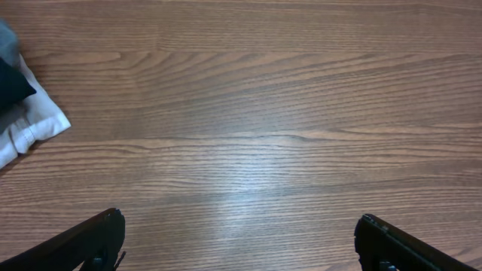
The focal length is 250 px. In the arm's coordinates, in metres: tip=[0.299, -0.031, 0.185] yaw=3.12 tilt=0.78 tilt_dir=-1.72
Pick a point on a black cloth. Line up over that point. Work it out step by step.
Black cloth: pixel (17, 89)
Where the gripper would land: (218, 218)
Offset right in the image ≈ -0.183 m
Offset up in the image ≈ 0.103 m
Image right, in the arm's axes = (cos(yaw), sin(yaw)) = (cos(3.12), sin(3.12)) = (-1.000, 0.022)
Image up, in the arm's axes = (-sin(yaw), cos(yaw)) = (-0.022, -1.000)
Move = offset right × image right + offset up × image up = -0.183 × (-1.000, 0.022) + 0.103 × (-0.022, -1.000) = (0.181, -0.107) m
Target = tip + move = (0.299, -0.031) + (0.181, -0.107) = (0.480, -0.138) m
Distance to move = √(0.181² + (-0.107)²) = 0.210 m
Lined up already (within 0.02 m)? 0.210 ≥ 0.02, so no
